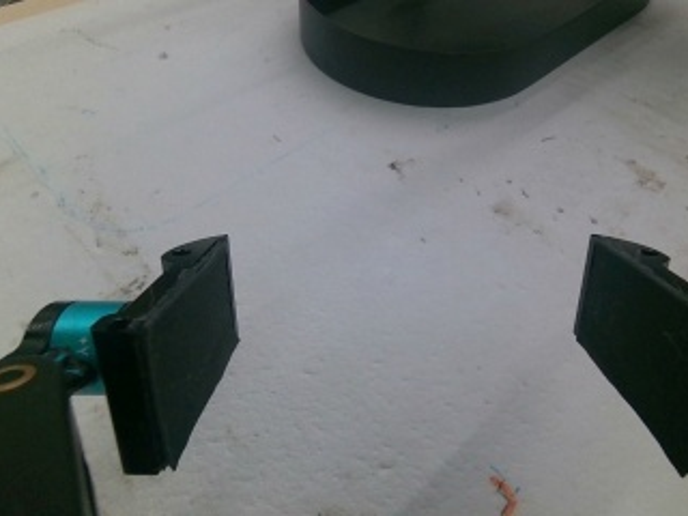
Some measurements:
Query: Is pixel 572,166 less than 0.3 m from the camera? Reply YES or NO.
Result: YES.
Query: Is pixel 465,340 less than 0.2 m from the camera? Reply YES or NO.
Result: YES.
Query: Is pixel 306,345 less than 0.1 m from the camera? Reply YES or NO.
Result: NO.
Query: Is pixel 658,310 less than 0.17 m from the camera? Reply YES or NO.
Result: YES.
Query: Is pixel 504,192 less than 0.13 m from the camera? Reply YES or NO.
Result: NO.
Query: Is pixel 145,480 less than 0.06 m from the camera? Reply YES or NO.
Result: NO.
